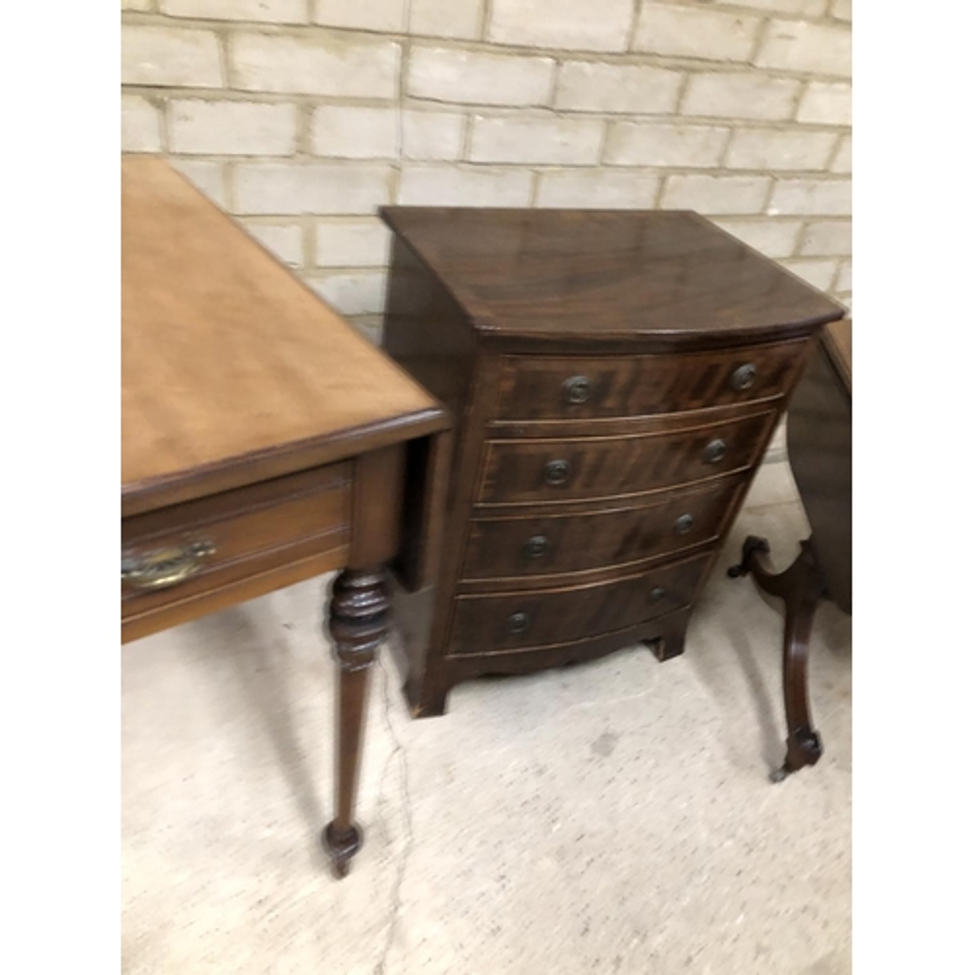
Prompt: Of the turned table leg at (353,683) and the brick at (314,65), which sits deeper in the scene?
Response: I'd go with the brick.

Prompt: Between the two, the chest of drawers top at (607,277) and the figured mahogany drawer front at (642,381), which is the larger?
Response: Looks like the chest of drawers top.

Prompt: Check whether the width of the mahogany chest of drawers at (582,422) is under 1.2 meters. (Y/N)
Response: Y

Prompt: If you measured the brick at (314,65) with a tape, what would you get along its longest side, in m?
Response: close to 0.25 meters

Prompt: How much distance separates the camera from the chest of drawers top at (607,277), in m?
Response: 1.62 meters.

